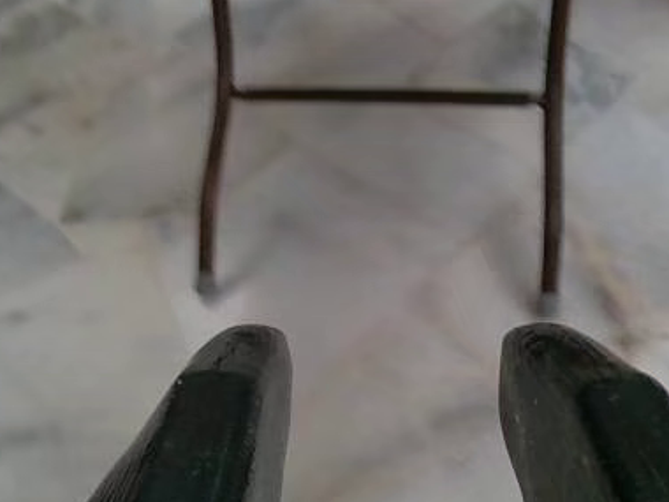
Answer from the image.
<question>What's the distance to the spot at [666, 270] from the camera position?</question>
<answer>About 83.1 cm.</answer>
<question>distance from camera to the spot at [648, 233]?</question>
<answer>About 85.8 cm.</answer>
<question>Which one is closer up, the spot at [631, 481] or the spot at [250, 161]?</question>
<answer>The spot at [631, 481].</answer>
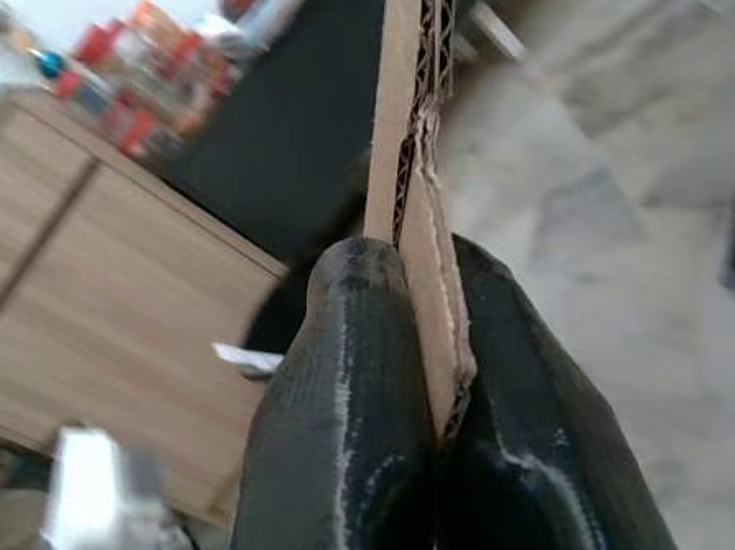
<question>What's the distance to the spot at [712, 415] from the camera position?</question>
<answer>About 84.5 cm.</answer>
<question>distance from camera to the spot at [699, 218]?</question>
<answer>About 100.2 cm.</answer>
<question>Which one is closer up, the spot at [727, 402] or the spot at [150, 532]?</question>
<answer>The spot at [150, 532].</answer>
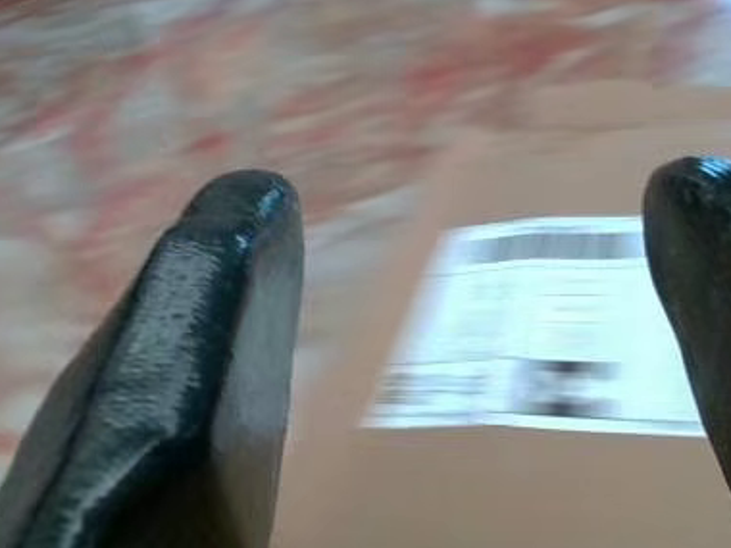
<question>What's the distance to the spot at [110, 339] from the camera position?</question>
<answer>About 6.3 cm.</answer>
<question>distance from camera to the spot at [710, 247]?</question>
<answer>About 7.8 cm.</answer>
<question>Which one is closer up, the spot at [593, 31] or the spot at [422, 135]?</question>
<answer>The spot at [422, 135].</answer>
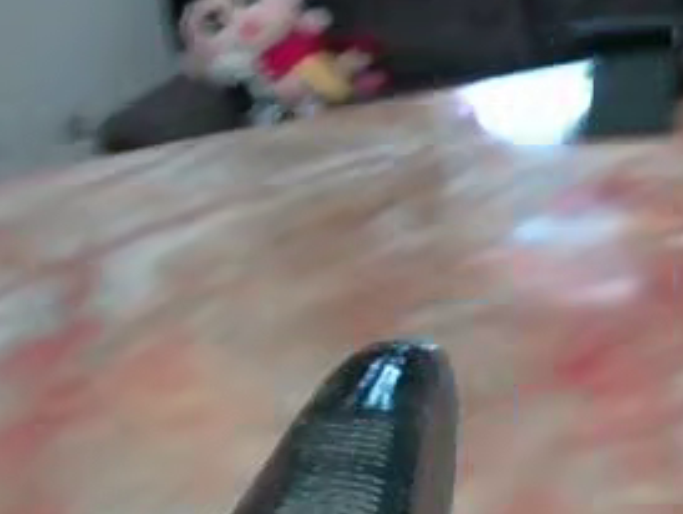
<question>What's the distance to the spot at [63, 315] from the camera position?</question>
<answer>About 56.7 cm.</answer>
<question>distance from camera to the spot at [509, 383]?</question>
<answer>About 37.2 cm.</answer>
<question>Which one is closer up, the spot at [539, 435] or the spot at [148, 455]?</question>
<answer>The spot at [539, 435].</answer>
